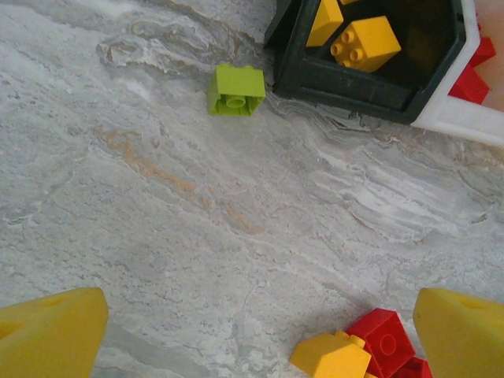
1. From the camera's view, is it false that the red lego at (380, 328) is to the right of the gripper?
No
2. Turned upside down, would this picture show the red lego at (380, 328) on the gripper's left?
Yes
